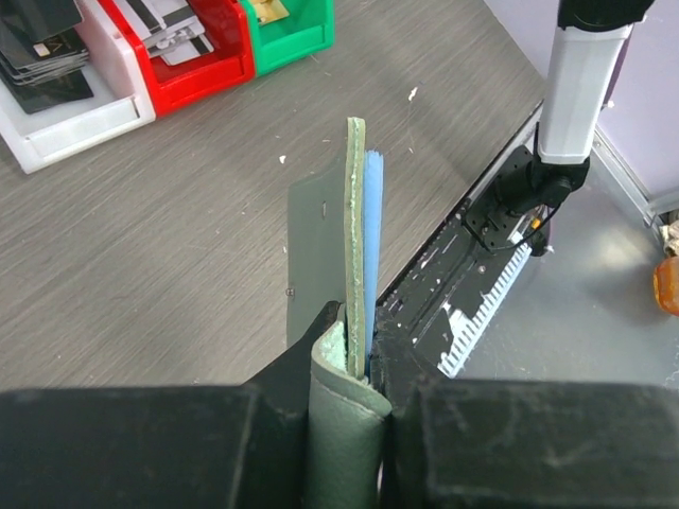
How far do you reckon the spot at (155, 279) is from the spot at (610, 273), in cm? around 68.5cm
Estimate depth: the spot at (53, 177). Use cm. around 41.8cm
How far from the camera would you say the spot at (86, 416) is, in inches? around 1.3in
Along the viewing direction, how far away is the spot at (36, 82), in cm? around 42.3cm
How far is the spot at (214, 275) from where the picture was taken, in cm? around 45.7cm
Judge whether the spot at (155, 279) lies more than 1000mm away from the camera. no
